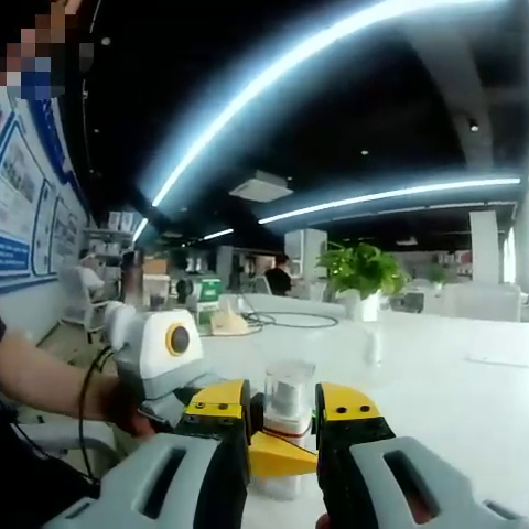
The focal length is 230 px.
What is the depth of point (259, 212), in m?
4.980
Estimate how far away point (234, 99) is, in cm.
182.9
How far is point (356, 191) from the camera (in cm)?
387.2
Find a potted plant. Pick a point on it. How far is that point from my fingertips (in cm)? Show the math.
Where the fingertips would meet: pixel (310, 368), depth ≈ 12.8 cm
Potted plant: pixel (363, 272), depth ≈ 84.7 cm
Ahead = object depth - fingertip depth = 84.7 - 12.8 = 71.9 cm
Right of the fingertips ≈ 25.9 cm
Down from the fingertips ≈ -5.6 cm
Straight-line distance = √(ahead² + right² + down²) = √(71.9² + 25.9² + (-5.6)²) = 76.6 cm
